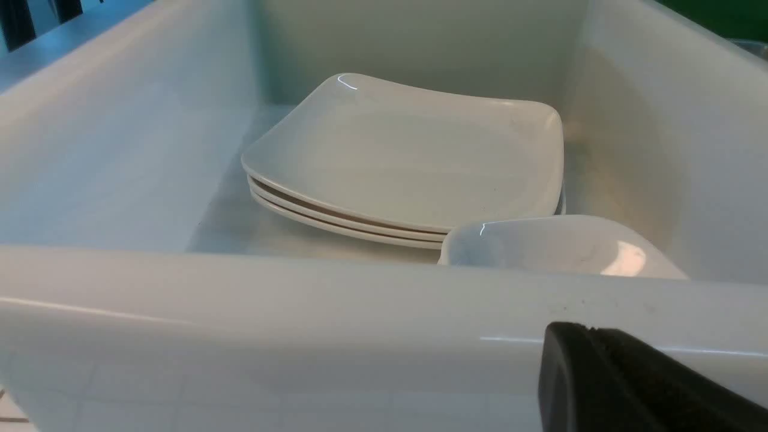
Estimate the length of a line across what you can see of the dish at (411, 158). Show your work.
Real size ≈ 22.5 cm
Opposite edges: (266, 133), (562, 179)
Size in pixels = √((562 − 266)² + (179 − 133)²) = 300 px
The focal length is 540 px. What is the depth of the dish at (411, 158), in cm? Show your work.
Depth = focal length × real size ÷ size in pixels = 540 × 22.5 ÷ 300 = 40.5 cm
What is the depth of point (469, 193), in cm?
38.6
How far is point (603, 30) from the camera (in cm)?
46.9
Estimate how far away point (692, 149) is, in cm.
34.5
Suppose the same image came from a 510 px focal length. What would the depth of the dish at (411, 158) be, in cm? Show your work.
Depth = focal length × real size ÷ size in pixels = 510 × 22.5 ÷ 300 = 38.2 cm
